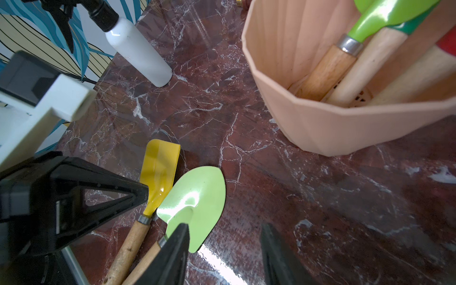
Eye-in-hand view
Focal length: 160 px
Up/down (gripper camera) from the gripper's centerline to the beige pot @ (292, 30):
Up
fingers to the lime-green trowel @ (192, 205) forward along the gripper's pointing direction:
0.093 meters
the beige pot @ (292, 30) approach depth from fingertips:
0.129 meters
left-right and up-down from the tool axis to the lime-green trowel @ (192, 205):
Left by 0.044 meters and down by 0.081 meters
